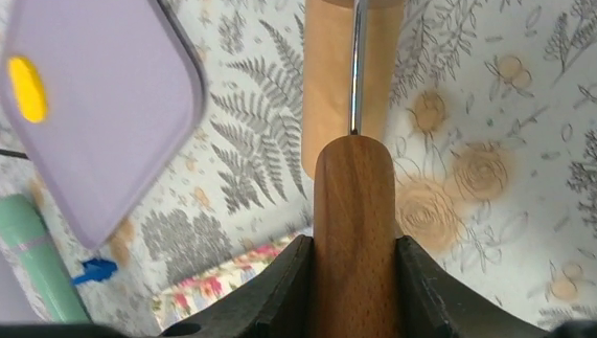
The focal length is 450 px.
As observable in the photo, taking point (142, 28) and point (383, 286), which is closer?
point (383, 286)

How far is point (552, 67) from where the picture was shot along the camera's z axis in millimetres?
179

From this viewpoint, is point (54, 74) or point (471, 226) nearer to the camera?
point (471, 226)

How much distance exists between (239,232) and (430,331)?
0.906 ft

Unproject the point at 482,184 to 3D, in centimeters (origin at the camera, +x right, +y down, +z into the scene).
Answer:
(9.0, 0.8, 21.2)

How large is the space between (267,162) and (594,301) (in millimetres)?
207

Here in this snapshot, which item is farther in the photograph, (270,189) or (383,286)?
(270,189)

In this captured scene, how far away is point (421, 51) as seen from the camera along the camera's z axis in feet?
0.710

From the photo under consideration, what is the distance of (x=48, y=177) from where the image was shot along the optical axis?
1.782 ft

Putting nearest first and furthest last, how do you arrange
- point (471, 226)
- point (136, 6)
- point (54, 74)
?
1. point (471, 226)
2. point (136, 6)
3. point (54, 74)

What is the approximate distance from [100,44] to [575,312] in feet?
1.294

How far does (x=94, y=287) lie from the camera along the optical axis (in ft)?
1.862

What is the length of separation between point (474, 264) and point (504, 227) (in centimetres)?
2.8

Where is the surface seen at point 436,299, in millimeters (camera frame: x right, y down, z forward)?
(28, 26, 88)

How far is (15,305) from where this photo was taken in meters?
0.834

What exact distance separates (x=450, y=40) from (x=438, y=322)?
0.534 ft

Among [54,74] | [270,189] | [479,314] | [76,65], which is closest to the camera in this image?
[479,314]

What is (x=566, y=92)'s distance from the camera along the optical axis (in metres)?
0.178

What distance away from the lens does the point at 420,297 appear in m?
0.093

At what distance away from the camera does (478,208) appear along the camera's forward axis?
21.6 centimetres

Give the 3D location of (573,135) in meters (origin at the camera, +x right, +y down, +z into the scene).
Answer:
(0.117, -0.015, 0.179)

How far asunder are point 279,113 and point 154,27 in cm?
12.7

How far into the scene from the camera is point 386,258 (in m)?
0.122
